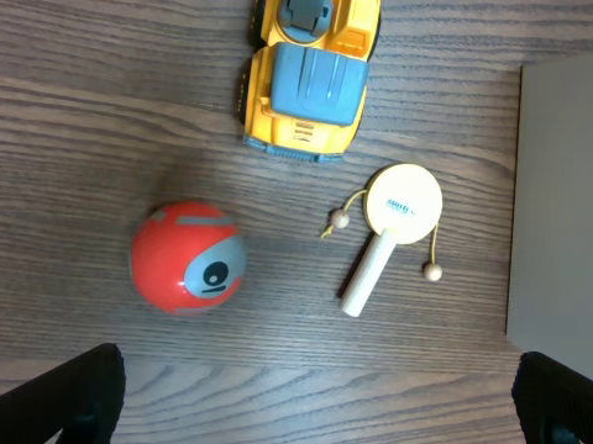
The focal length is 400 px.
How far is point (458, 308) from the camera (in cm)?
28.4
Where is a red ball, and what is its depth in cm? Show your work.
Position in the image: (187, 250)
Edges: (130, 258), (245, 258)
Size in pixels = 245 - 130 = 115 px
Real size ≈ 5.4 cm
Distance = focal length · real size / size in pixels = 400 · 5.4 / 115 = 18.8 cm
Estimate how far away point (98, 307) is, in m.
0.239
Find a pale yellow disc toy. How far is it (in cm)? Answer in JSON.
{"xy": [403, 201], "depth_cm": 24.8}
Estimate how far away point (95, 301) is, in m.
0.237
